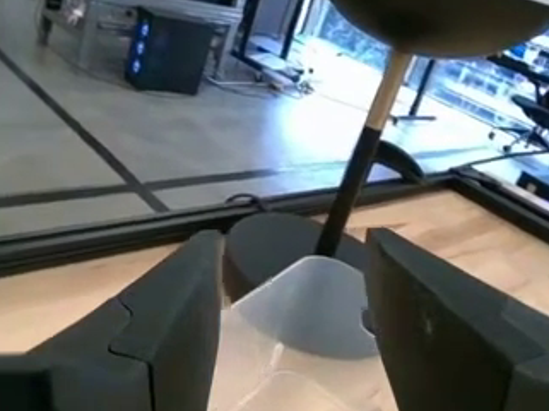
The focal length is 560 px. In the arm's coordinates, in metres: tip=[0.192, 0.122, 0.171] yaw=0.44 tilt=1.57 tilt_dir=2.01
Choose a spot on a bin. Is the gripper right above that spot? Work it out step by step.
Bin: at (317, 305)
Spot straight below the gripper: below the picture
Error right in the picture: about 0.081 m
Error up in the picture: about 0.210 m
Picture right, in the arm's axes = (cos(yaw), sin(yaw)) = (cos(0.44), sin(0.44)) = (0.905, 0.426)
Picture up, in the arm's axes = (-sin(yaw), cos(yaw)) = (-0.426, 0.905)
Move = error right * picture right + error up * picture up = 0.081 * (0.905, 0.426) + 0.210 * (-0.426, 0.905) = (-0.016, 0.225) m
Goal = tip + move = (0.192, 0.122) + (-0.016, 0.225) = (0.176, 0.347) m
Length of the move = sqrt((-0.016)^2 + 0.225^2) = 0.226 m
Lined up (within 0.02 m)? 0.226 >= 0.02, so no
